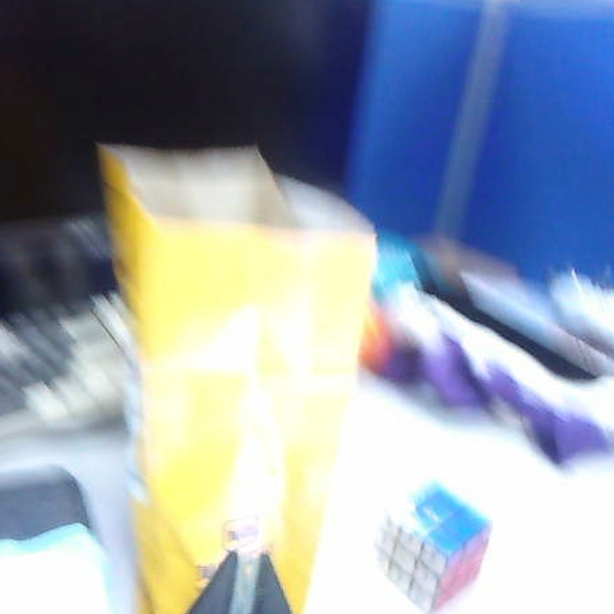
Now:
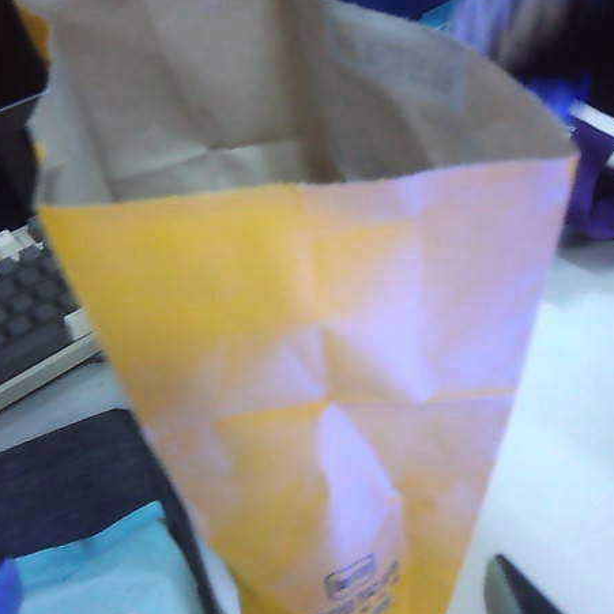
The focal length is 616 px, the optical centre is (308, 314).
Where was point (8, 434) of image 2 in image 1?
out of view
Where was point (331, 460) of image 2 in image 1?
[246, 418]
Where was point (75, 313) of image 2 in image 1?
[36, 388]
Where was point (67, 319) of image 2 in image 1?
[28, 391]
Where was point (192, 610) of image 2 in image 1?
[105, 589]
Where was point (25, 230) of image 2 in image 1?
[6, 322]
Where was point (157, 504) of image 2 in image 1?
[83, 526]
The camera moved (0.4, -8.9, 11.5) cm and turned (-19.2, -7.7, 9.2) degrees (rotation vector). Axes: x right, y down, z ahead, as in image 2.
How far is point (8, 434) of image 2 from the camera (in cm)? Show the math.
Match in image 1: out of view, so can't triangulate
Depth by eye ≈ 41.3 cm
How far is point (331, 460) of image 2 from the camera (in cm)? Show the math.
Match in image 1: (246, 418)
Lens distortion: small
Without the rotation = (246, 418) rotated by (19.2, 7.7, -9.2) degrees = (330, 212)
Parallax in y = 212 − 460 = -248 px
Pixels from centre = 212 − 314 = -102 px
Depth = (focal length × move down − pixels from centre × move ahead) / parallax = (616 × (-8.9) − (-102) × 11.5) / (-248) = (-5482.4 − (-1173)) / (-248) = -4309.4 / (-248) = 17.4 cm
